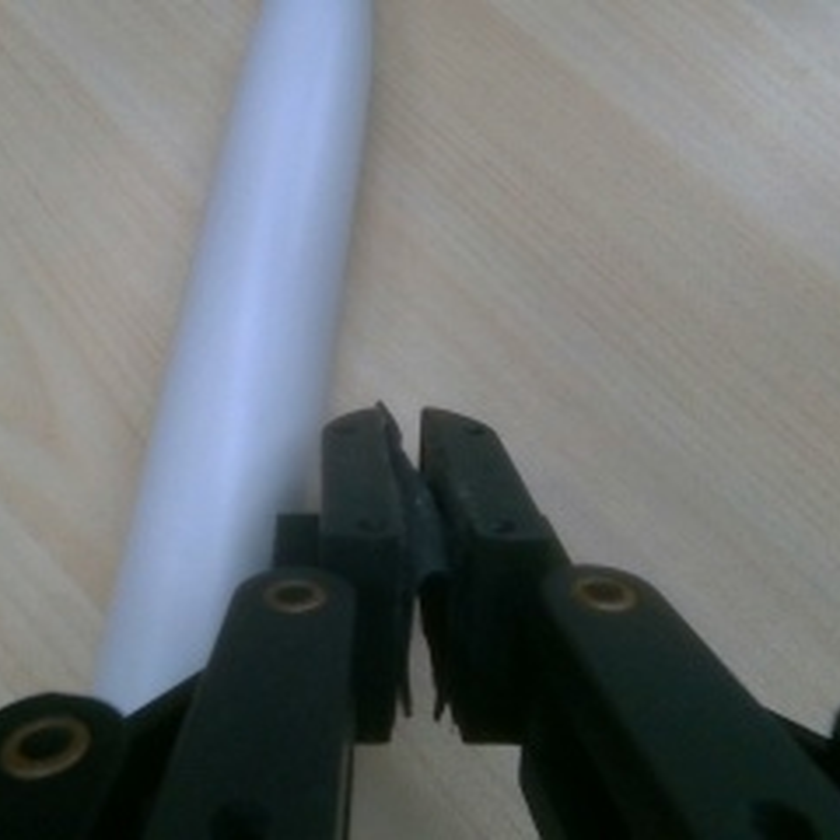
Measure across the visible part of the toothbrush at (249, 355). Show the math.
Actual span ≈ 2.6 cm
Endpoints: (177, 339), (327, 374)
Apparent span = √((327 - 177)² + (374 - 339)²) = 154 px
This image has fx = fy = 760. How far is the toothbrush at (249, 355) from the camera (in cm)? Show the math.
Depth = focal length × actual span / apparent span = 760 × 2.6 / 154 = 12.8 cm
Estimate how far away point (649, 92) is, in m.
0.159
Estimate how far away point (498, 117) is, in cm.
15.6
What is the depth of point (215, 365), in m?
0.122
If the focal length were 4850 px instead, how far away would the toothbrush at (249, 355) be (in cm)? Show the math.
Depth = focal length × actual span / apparent span = 4850 × 2.6 / 154 = 81.9 cm
